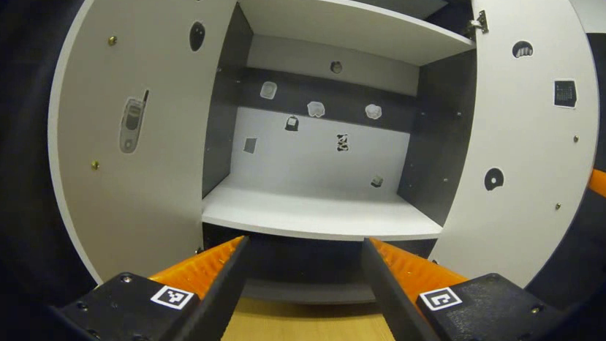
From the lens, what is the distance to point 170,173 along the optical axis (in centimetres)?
24.1

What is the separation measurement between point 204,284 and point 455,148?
1.534 feet

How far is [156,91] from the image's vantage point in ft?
0.575

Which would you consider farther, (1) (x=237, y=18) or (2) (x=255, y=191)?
(2) (x=255, y=191)

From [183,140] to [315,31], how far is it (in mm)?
413

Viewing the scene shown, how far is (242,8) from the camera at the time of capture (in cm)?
35.9

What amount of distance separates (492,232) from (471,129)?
0.212 metres

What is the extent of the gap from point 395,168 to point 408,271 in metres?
0.534

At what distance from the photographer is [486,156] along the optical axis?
0.300m

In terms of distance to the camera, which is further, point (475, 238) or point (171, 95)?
point (475, 238)

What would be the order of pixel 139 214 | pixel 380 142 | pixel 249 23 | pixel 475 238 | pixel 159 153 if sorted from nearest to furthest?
pixel 139 214 → pixel 159 153 → pixel 475 238 → pixel 249 23 → pixel 380 142

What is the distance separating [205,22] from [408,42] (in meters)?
0.425

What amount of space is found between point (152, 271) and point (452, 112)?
1.925 ft

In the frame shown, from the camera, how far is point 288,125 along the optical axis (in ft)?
1.901

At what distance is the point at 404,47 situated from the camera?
17.51 inches

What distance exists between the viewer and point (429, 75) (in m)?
0.494

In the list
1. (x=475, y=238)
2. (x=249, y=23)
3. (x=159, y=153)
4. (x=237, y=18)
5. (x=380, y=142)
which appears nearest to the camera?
(x=159, y=153)

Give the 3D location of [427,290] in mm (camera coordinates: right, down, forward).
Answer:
(55, 65, 84)

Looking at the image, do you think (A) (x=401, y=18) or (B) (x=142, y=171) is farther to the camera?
(A) (x=401, y=18)

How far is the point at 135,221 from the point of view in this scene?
6.84 inches

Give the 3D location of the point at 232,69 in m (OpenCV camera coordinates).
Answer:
(-0.153, -0.239, 0.440)

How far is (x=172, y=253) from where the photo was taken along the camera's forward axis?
0.835 feet

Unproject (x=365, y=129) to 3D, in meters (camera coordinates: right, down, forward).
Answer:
(0.162, -0.118, 0.576)
